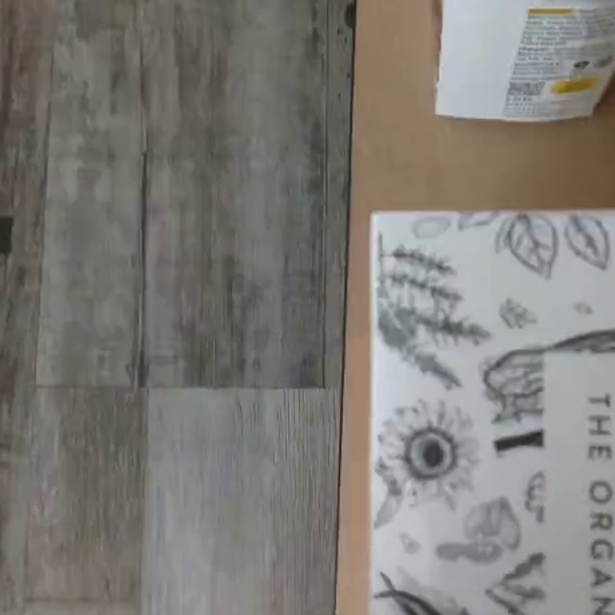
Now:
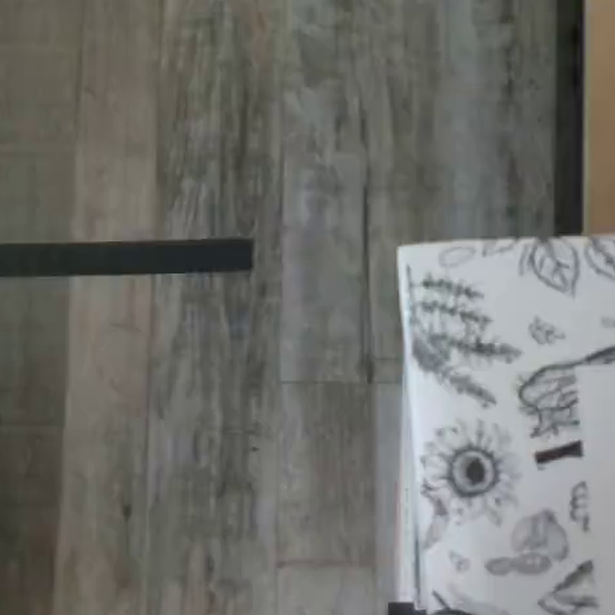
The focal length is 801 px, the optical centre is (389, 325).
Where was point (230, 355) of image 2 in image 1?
out of view
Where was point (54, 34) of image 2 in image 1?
out of view
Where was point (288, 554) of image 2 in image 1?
[38, 588]
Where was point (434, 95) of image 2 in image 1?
[227, 47]
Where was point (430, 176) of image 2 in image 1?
[220, 143]
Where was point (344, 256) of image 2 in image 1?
[117, 237]
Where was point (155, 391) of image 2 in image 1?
out of view
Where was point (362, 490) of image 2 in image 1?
[127, 514]
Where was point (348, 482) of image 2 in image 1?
[112, 504]
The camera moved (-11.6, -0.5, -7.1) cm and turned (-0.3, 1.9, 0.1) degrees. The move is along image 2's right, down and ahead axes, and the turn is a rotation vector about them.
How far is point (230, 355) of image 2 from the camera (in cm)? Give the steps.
Same point in image 1: out of view, so can't triangulate
Depth by eye ≈ 44.3 cm
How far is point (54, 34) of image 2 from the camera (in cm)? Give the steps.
Same point in image 1: out of view, so can't triangulate
Depth by eye ≈ 46.6 cm
